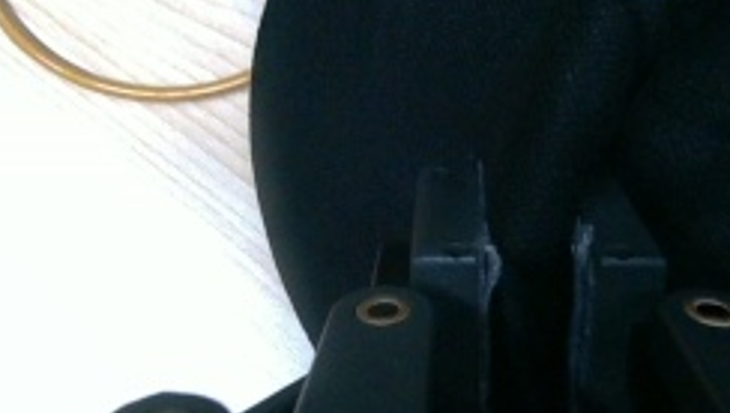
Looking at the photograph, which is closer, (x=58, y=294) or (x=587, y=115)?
(x=587, y=115)

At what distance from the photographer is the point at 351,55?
166mm

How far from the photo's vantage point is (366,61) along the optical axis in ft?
0.54

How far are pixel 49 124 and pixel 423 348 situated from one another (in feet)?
0.75

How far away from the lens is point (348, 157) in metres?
0.16

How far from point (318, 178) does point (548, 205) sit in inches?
3.30

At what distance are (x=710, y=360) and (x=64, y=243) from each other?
236 mm

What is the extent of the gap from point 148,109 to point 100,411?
0.360 ft

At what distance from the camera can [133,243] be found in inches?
9.79

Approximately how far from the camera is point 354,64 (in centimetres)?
16.5

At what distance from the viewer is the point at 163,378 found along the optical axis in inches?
9.49

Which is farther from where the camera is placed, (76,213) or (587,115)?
(76,213)

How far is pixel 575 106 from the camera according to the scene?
0.09 meters

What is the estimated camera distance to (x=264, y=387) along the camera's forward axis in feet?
0.78

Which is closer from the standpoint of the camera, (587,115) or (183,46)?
(587,115)

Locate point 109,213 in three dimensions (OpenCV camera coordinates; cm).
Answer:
(-9.2, 0.2, 25.1)

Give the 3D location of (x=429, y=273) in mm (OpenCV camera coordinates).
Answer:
(8, 8, 81)

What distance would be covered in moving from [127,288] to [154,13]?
10.5 centimetres

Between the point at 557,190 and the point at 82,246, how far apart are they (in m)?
0.20

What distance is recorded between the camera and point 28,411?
24.3cm

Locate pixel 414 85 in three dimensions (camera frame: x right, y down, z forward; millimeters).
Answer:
(13, -30, 160)
